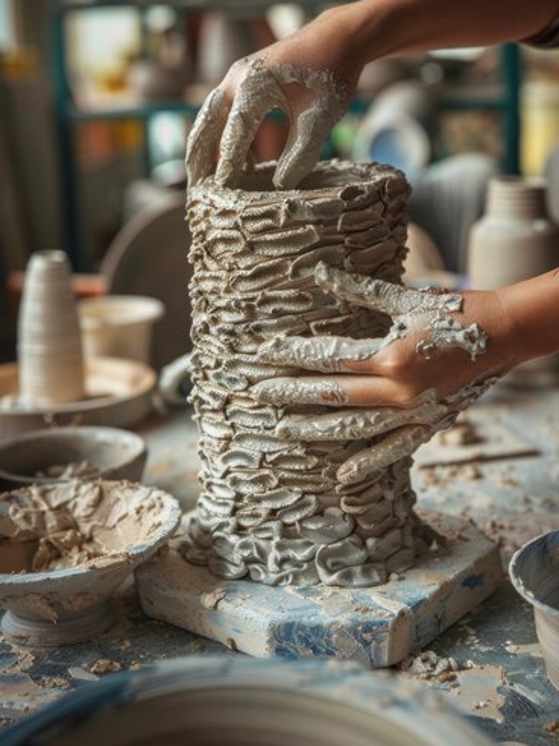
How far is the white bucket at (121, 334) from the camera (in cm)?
256.8
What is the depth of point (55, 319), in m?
2.205
